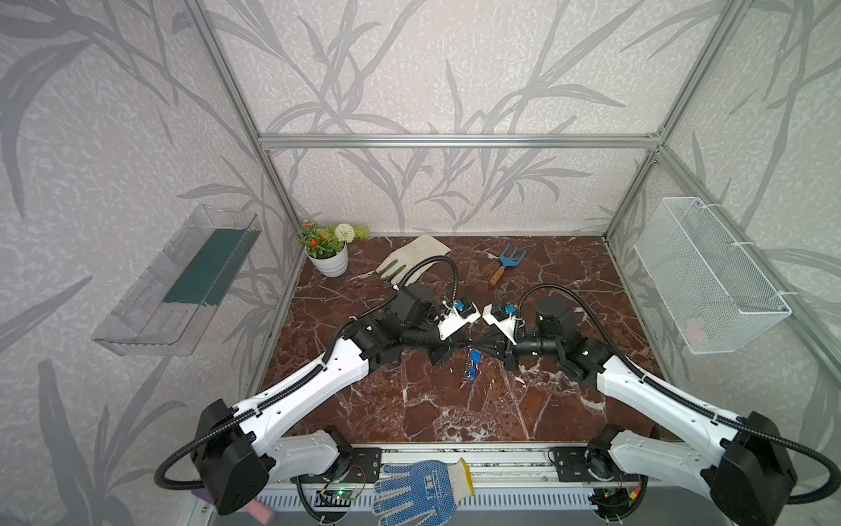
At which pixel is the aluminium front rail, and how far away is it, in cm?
(507, 480), 74.1 cm
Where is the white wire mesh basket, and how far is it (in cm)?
(721, 298), 64.0 cm
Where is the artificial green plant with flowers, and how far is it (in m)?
(325, 240), 0.997 m
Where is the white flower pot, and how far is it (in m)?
(334, 266), 1.059 m
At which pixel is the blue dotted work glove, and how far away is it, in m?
(438, 481), 0.725 m
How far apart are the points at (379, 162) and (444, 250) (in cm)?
37.8
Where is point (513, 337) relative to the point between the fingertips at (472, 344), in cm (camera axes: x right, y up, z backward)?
7.4, 3.5, 8.2
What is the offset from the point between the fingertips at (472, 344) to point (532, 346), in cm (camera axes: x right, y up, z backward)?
11.5, 1.5, 7.6
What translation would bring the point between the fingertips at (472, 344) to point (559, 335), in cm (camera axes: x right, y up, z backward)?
15.2, 4.9, 12.3
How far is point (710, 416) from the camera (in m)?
0.443
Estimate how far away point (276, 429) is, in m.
0.426
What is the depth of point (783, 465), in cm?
42.1
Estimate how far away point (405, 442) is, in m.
0.789
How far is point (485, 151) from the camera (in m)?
1.025
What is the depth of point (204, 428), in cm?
41.6
